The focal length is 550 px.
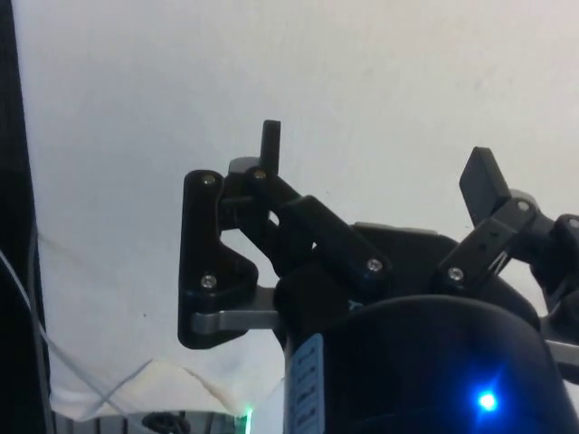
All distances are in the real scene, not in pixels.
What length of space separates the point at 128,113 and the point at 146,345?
0.323m

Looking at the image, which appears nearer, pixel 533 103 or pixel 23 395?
pixel 533 103

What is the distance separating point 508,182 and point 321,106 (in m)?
0.203

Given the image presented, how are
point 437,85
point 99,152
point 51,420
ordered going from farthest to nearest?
point 51,420 > point 99,152 > point 437,85

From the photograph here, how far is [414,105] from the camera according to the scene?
503 mm

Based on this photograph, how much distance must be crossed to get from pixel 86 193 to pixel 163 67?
168mm

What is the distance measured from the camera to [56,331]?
700 mm

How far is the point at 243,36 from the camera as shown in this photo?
0.472 metres

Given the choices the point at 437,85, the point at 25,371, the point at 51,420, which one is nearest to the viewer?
the point at 437,85

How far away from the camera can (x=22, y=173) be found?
1.845 ft

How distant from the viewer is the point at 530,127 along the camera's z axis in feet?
1.677

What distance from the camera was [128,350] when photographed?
715mm

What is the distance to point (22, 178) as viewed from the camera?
0.566m

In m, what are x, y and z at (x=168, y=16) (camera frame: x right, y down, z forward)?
(-0.103, -0.176, 0.465)

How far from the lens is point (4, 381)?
2.458 feet

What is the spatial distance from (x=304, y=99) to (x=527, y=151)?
8.59 inches

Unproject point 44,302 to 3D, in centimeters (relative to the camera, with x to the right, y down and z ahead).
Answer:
(-29.8, 9.2, 67.1)

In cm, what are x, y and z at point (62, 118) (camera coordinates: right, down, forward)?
(-21.6, -10.2, 52.6)

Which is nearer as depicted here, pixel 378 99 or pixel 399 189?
pixel 378 99

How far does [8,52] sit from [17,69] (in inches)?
0.65

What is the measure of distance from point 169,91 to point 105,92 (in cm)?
5.9

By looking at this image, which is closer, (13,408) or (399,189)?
(399,189)

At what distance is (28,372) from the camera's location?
0.740m
